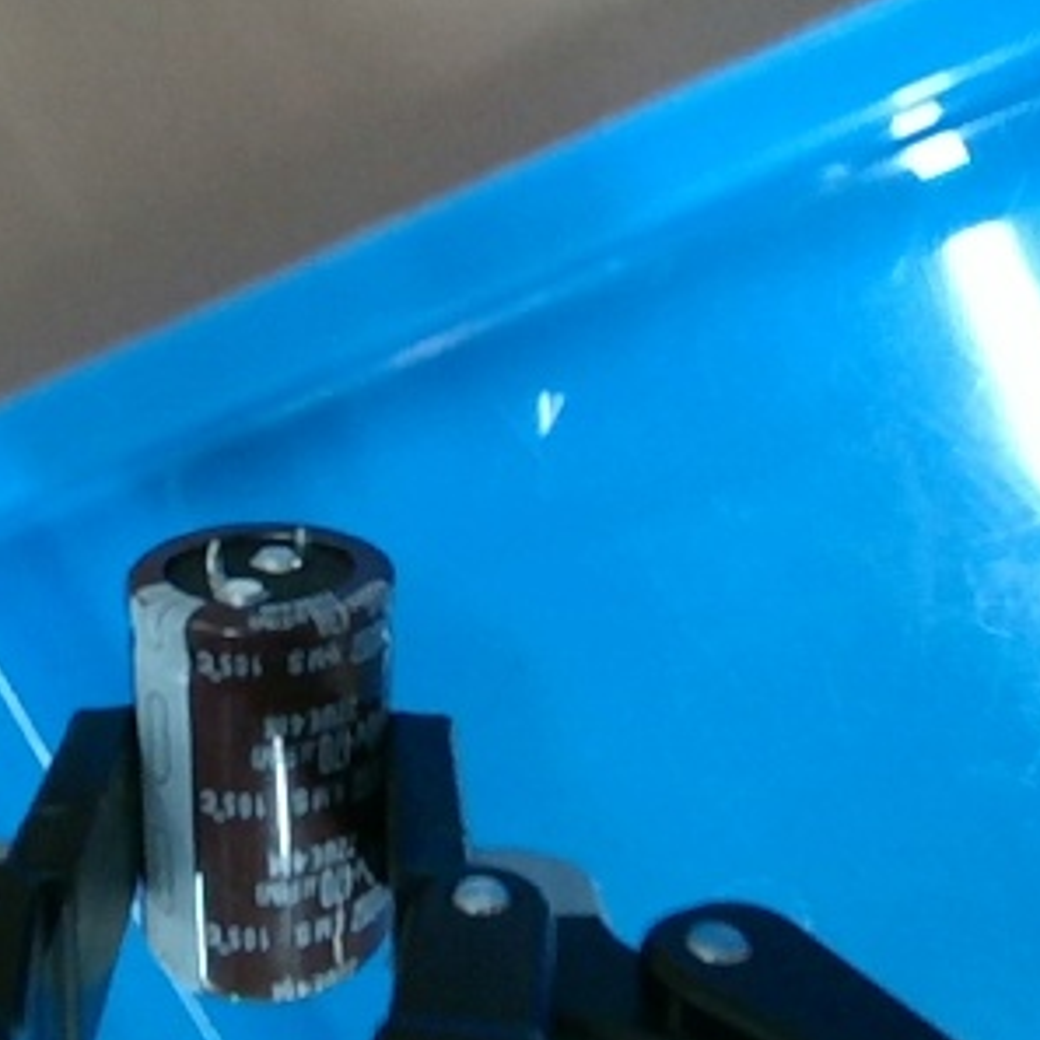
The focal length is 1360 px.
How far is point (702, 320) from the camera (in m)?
0.20
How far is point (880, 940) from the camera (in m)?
0.22
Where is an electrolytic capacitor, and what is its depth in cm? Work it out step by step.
Position in the image: (260, 761)
Edge pixels: (258, 527), (263, 999)
Size in pixels = √((263 - 258)² + (999 - 527)²) = 472 px
Physical size ≈ 5.2 cm
Distance = focal length × physical size / size in pixels = 1360 × 5.2 / 472 = 15.0 cm
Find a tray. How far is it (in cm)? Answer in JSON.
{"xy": [684, 379], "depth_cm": 20.3}
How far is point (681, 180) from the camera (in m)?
0.17
